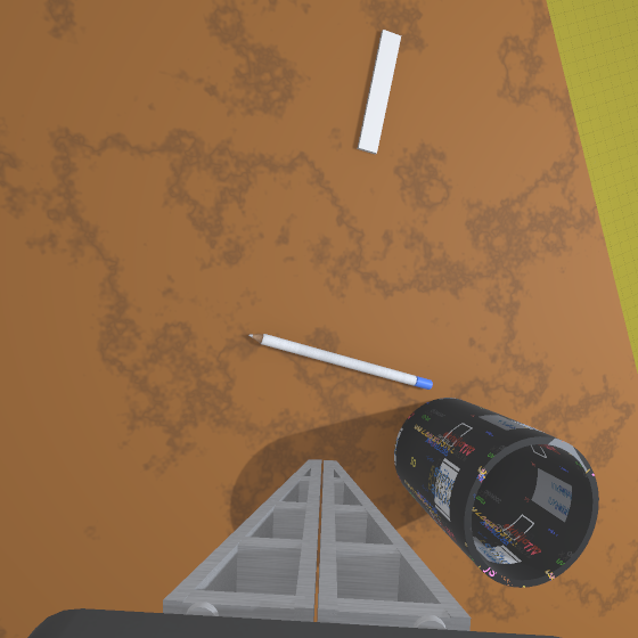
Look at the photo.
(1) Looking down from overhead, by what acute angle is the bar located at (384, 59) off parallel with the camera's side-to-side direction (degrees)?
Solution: 78°.
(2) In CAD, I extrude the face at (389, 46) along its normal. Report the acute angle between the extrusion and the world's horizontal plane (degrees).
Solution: 90°.
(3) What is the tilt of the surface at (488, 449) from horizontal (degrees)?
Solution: 90°.
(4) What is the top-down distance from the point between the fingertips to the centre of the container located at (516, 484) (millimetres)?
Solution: 155 mm.
